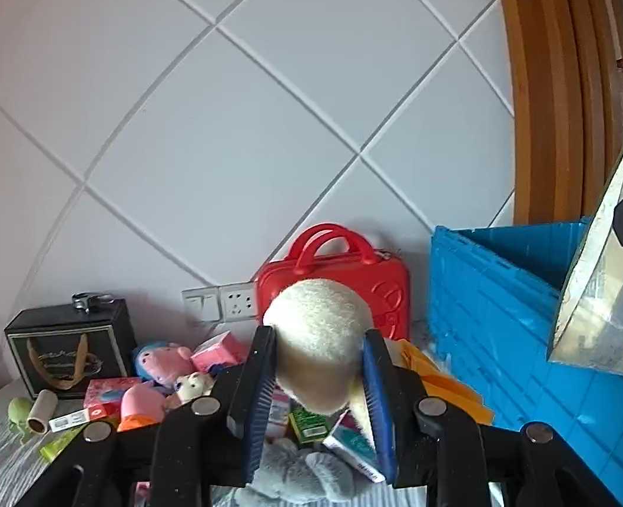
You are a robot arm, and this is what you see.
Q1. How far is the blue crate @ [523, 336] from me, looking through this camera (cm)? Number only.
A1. 34.5

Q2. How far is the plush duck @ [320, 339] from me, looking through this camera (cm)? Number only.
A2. 11.0

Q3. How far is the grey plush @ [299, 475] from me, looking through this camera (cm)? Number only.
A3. 40.4

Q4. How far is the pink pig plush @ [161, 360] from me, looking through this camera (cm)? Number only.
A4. 57.0

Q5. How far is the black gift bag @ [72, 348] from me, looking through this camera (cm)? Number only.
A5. 57.8

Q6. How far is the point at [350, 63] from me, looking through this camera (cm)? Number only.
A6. 70.1

